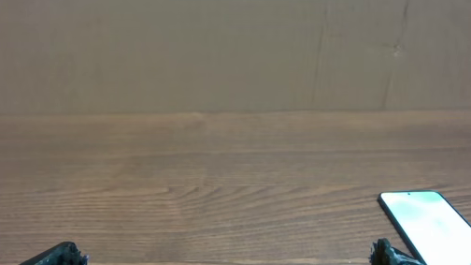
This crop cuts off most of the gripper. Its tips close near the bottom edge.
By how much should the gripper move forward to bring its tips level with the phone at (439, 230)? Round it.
0.18 m from the fingertips.
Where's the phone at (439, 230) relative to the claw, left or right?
Right, I think.
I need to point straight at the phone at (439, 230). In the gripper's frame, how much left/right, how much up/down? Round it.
Shift 0.22 m to the right and 0.14 m down.
